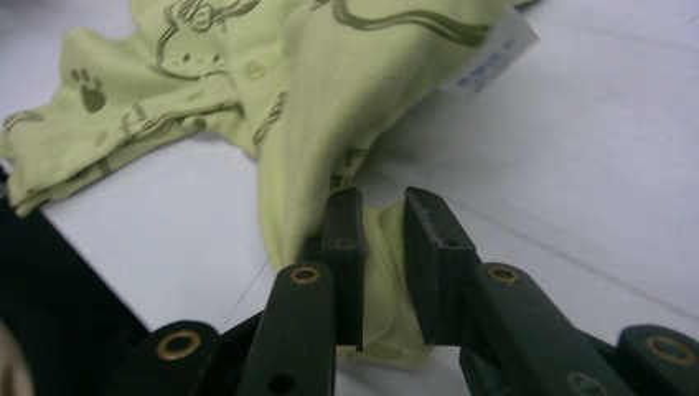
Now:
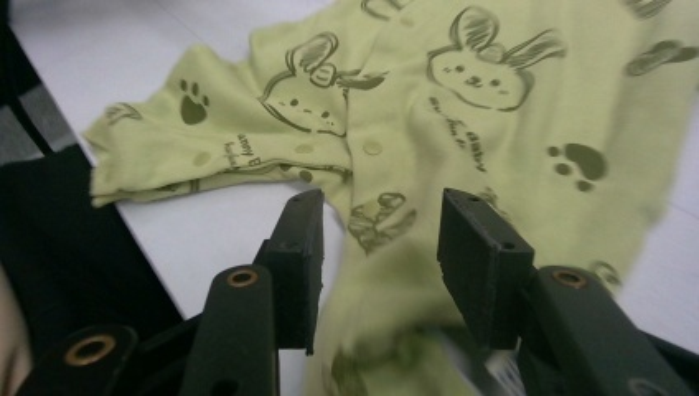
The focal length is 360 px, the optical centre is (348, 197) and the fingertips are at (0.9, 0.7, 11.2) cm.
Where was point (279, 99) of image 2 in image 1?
[172, 60]
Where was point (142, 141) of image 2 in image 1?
[39, 138]
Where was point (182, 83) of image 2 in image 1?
[73, 73]
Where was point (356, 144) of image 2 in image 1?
[239, 72]
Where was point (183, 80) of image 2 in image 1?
[73, 69]
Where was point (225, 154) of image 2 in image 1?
[121, 126]
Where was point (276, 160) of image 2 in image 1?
[167, 116]
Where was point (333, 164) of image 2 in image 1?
[223, 101]
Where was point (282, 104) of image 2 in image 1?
[176, 63]
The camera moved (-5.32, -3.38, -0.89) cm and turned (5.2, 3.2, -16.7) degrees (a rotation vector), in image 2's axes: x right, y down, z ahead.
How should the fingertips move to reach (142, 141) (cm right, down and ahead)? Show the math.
In image 1: (39, 138)
Lens distortion: small
Corrected for the turn = (39, 138) rotated by (-5.2, -3.2, 16.7) degrees = (37, 78)
Shift in x = 37 - 142 = -105 px
Pixels from centre = 37 - 348 = -311 px
Depth = (focal length * move right - pixels from centre * move ahead) / shift = (360 * (-5.32) - (-311) * (-0.89)) / (-105) = (-1915.2 - 276.79) / (-105) = -2191.99 / (-105) = 20.9 cm
Right of the camera = (x - centre x) * depth / focal length = (142 - 348) * 20.9 / 360 = -12.0 cm
Down from the camera = (y - centre y) * depth / focal length = (141 - 197) * 20.9 / 360 = -3.3 cm
Offset = (right, down, depth) - fingertips = (-12.0, -3.3, 20.9) - (0.9, 0.7, 11.2) = (-12.9, -4.0, 9.7) cm
Between the fingers? no
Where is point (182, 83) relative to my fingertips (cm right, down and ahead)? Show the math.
In image 1: (73, 73)
Lens distortion: small
Corrected for the turn = (73, 73) rotated by (-5.2, -3.2, 16.7) degrees = (95, 28)
Shift in x = 95 - 182 = -87 px
Pixels from centre = 95 - 348 = -253 px
Depth = (focal length * move right - pixels from centre * move ahead) / shift = (360 * (-5.32) - (-253) * (-0.89)) / (-87) = (-1915.2 - 225.17) / (-87) = -2140.37 / (-87) = 24.6 cm
Right of the camera: about -11.5 cm
Down from the camera: about -7.9 cm
Offset = (right, down, depth) - fingertips = (-11.5, -7.9, 24.6) - (0.9, 0.7, 11.2) = (-12.4, -8.6, 13.4) cm
Between the fingers? no
